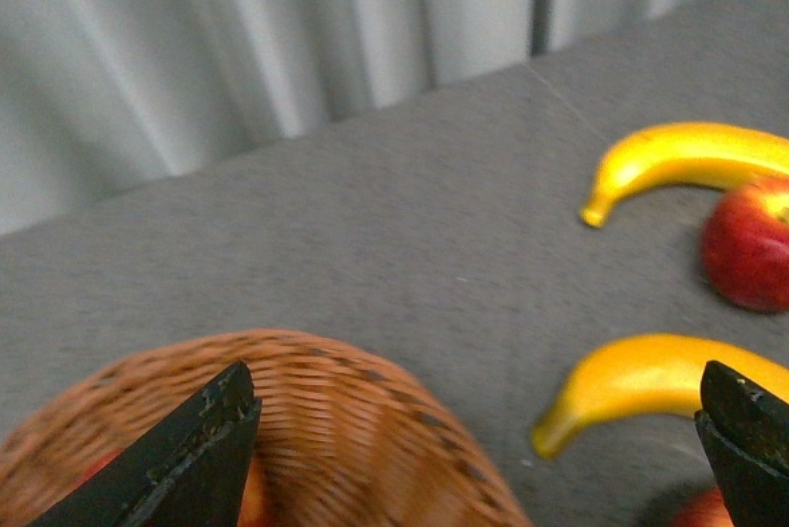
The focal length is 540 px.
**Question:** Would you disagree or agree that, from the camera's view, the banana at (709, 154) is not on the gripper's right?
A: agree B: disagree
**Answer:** B: disagree

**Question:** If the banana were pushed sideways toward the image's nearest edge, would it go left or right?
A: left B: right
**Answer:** B: right

